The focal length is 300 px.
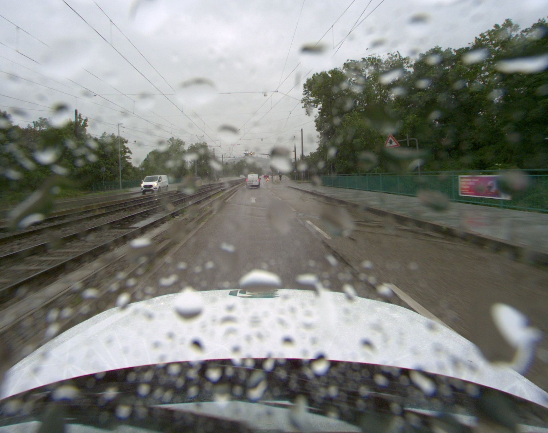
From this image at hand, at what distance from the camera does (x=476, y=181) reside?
12.0 m

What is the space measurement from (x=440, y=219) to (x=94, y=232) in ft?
32.7

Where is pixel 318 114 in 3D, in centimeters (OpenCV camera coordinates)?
(677, -1552, 4553)

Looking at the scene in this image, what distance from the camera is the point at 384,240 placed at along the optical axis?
24.0 ft

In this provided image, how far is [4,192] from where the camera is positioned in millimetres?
19224

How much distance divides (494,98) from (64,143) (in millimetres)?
48399

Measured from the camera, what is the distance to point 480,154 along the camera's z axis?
1305 inches

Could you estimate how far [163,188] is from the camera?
1350 inches

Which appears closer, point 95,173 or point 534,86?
point 534,86

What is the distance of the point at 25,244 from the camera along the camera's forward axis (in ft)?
23.4

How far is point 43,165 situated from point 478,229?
4273 cm

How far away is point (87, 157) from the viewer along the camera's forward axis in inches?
1410

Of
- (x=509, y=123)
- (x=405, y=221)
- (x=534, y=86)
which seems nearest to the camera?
(x=405, y=221)

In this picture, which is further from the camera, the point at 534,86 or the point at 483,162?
the point at 483,162

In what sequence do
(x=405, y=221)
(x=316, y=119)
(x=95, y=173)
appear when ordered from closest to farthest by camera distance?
(x=405, y=221) → (x=95, y=173) → (x=316, y=119)

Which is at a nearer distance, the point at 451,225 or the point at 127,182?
the point at 451,225

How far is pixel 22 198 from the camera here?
20047mm

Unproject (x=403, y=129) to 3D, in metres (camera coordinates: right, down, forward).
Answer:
(14.01, -9.50, 33.25)

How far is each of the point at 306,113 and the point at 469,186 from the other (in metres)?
34.9

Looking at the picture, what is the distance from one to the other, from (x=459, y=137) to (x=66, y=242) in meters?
38.7

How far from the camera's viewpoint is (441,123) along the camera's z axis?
123ft

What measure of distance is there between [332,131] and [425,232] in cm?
2920

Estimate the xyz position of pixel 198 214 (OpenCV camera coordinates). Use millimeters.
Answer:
(-2787, -79, 10866)
